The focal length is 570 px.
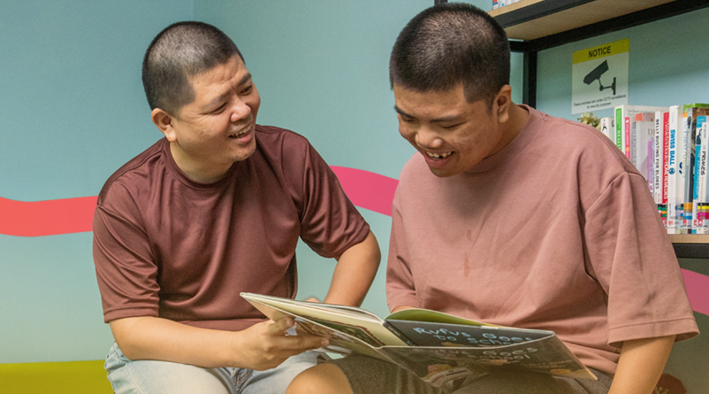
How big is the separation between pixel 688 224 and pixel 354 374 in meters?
0.85

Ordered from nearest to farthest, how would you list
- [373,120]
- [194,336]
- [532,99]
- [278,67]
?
[194,336] < [532,99] < [373,120] < [278,67]

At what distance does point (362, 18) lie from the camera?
226cm

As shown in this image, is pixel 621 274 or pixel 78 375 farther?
pixel 78 375

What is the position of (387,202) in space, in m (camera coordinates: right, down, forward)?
(0.13, 0.02, 2.24)

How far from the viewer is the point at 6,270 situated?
2.36 metres

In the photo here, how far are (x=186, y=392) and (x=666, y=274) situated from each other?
812 millimetres

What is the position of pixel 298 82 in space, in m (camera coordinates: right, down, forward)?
(-0.26, -0.52, 2.59)

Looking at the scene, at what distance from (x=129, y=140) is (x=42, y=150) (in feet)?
1.22

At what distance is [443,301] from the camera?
1.04 m

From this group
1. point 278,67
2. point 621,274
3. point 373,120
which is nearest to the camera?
point 621,274

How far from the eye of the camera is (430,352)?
0.74 meters

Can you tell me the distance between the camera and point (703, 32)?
4.59 ft

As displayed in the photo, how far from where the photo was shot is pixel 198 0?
2908 mm

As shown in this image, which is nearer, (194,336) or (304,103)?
(194,336)

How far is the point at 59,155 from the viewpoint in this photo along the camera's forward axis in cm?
248

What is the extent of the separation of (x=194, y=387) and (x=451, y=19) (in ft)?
2.53

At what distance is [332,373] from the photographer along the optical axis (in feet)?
2.93

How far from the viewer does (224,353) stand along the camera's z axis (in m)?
1.03

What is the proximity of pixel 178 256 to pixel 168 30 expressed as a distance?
0.47m

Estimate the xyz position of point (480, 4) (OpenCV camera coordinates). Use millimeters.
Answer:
(435, -662, 1964)

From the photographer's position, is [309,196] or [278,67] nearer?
[309,196]

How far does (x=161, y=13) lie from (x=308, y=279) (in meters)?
1.48
